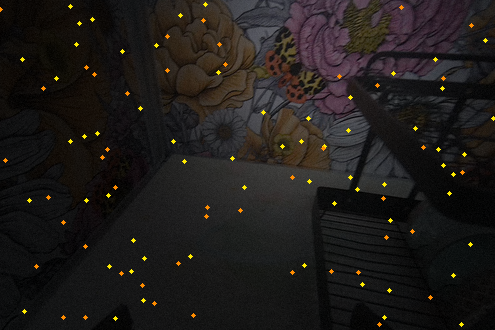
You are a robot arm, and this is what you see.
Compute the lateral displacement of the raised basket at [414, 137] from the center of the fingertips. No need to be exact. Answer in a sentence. The off-center distance of the raised basket at [414, 137] from the gripper centerline is 11 centimetres right.
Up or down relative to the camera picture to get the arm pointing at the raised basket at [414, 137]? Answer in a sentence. Aiming the end effector at the raised basket at [414, 137] requires, in the camera image, a move up.
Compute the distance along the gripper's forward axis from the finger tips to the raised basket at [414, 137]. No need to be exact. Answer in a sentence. For the fingertips to be even with the raised basket at [414, 137], the arm must advance 7 centimetres.
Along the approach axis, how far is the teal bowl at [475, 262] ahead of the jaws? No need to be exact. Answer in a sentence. The remaining forward travel before the fingers are even with the teal bowl at [475, 262] is 15 centimetres.
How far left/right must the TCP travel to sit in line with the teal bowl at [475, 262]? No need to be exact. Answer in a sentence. The lateral shift required before the jaws line up with the teal bowl at [475, 262] is 30 centimetres right.
